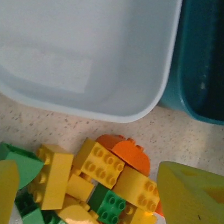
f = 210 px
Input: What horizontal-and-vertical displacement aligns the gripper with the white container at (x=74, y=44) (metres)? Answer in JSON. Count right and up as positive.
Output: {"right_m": -0.014, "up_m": 0.019}
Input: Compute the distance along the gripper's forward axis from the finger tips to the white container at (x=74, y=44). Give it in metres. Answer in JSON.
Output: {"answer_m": 0.147}
